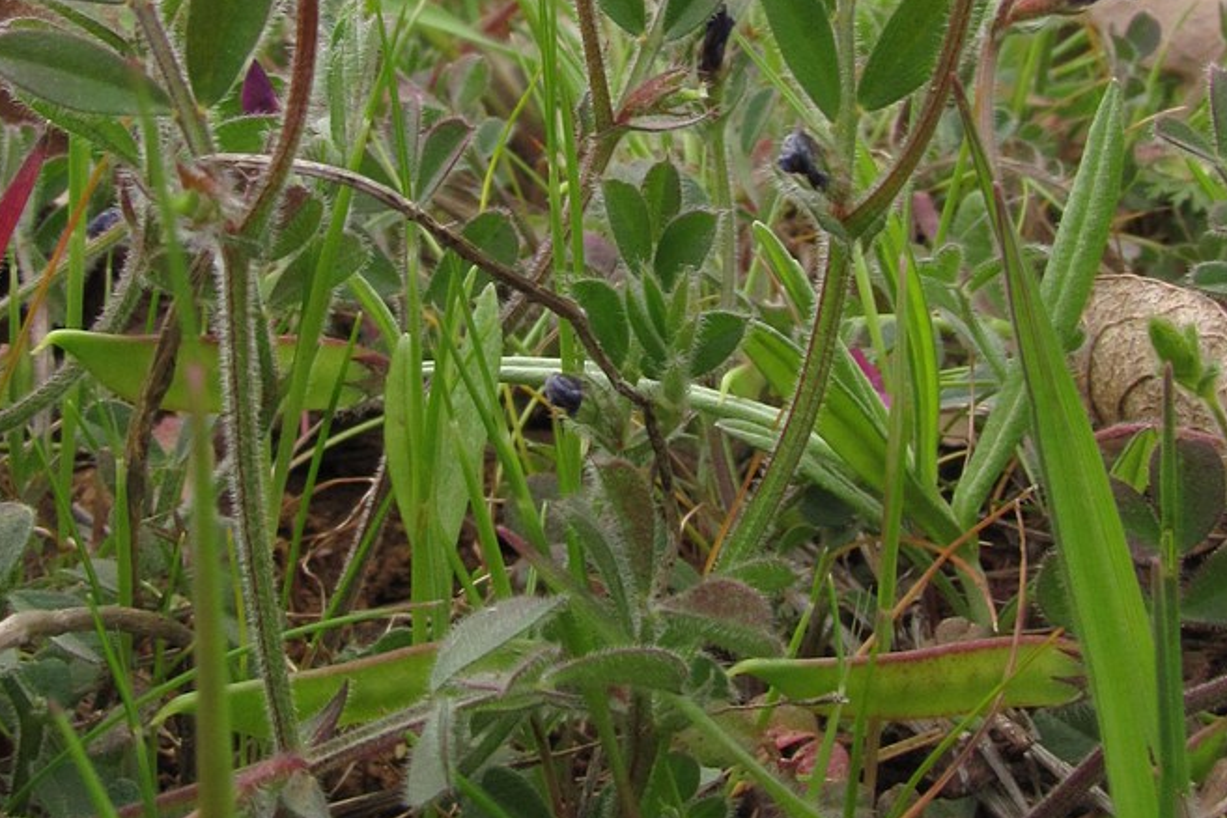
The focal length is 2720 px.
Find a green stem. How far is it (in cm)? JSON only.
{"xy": [251, 484], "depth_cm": 23.0}
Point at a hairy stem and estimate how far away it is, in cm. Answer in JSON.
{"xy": [798, 406], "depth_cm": 25.1}
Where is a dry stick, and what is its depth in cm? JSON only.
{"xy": [1205, 701], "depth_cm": 25.5}
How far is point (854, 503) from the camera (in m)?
0.281
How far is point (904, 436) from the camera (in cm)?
27.4
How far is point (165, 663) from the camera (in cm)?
26.8
